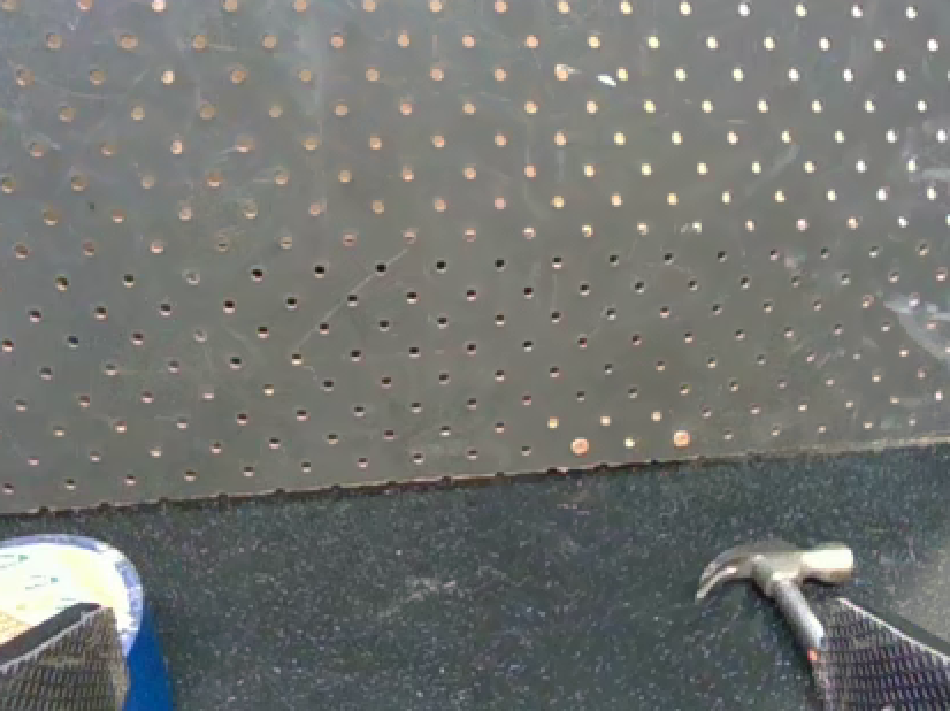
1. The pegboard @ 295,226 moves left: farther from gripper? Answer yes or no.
Yes
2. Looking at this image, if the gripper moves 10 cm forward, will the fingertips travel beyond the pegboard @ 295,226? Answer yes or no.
No
